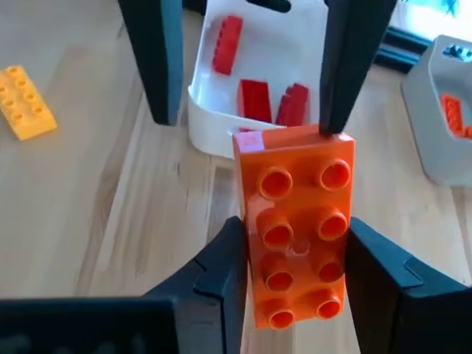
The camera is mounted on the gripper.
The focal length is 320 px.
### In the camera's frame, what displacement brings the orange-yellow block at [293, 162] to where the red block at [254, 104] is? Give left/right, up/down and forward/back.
1.6 centimetres to the left, then 7.5 centimetres up, then 26.0 centimetres forward

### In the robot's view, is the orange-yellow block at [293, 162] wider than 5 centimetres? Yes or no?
No

